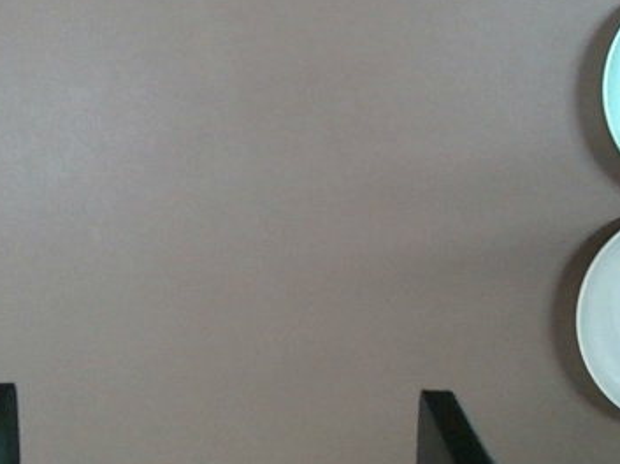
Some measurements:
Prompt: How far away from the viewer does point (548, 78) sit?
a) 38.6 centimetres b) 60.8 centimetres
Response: b) 60.8 centimetres

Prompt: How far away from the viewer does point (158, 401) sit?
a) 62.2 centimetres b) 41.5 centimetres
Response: a) 62.2 centimetres

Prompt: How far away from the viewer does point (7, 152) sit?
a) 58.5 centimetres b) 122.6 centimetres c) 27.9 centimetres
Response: a) 58.5 centimetres

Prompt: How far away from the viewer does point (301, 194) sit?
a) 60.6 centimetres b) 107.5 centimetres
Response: a) 60.6 centimetres

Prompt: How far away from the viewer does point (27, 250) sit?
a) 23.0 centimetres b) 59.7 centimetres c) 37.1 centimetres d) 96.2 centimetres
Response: b) 59.7 centimetres

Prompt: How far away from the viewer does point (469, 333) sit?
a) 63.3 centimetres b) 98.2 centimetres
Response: a) 63.3 centimetres

